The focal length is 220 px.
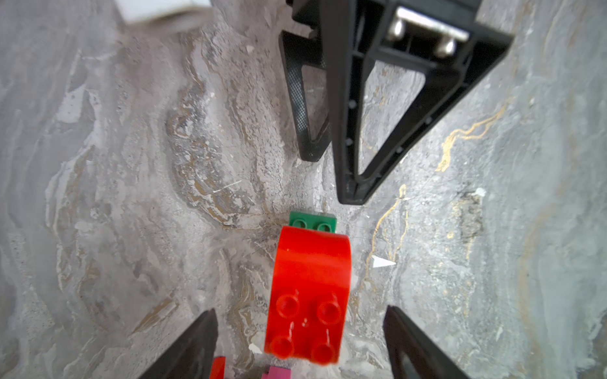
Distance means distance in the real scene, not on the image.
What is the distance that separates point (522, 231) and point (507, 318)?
0.07 m

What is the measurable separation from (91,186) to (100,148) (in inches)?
1.29

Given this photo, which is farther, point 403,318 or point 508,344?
point 508,344

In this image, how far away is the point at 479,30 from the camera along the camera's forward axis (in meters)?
0.07

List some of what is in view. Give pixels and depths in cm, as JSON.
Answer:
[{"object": "top red brick", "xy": [312, 264], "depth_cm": 9.0}]

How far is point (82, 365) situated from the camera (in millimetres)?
197

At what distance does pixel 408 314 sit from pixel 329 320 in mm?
134

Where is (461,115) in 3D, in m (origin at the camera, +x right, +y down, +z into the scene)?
(0.125, -0.055, 0.176)

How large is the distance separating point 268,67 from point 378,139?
10.6 cm

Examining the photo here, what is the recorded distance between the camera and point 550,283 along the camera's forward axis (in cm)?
17.7

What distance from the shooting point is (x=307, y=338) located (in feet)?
0.29

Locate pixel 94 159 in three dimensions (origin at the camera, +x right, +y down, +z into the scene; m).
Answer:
(-0.183, -0.024, 0.189)

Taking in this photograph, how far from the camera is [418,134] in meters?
0.10

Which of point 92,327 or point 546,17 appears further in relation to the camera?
point 92,327

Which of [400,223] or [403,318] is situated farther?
[400,223]

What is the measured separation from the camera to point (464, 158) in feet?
0.58

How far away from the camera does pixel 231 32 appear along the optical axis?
0.593 ft

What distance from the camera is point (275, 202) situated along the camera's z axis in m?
0.18
